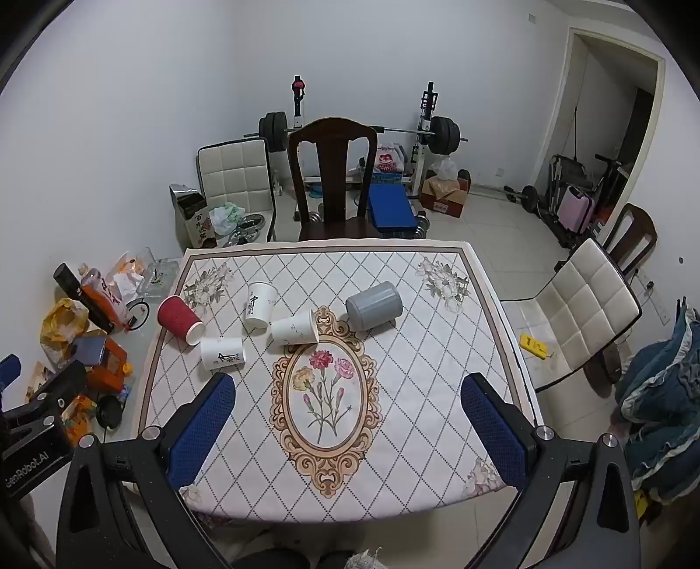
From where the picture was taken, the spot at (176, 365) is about 20.7 inches away.
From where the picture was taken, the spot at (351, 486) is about 15.5 inches away.
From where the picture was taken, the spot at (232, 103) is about 59.8 inches away.
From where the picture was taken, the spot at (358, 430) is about 18.3 inches away.
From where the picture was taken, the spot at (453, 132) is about 65.5 inches away.
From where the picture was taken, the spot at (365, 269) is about 28.4 inches away.
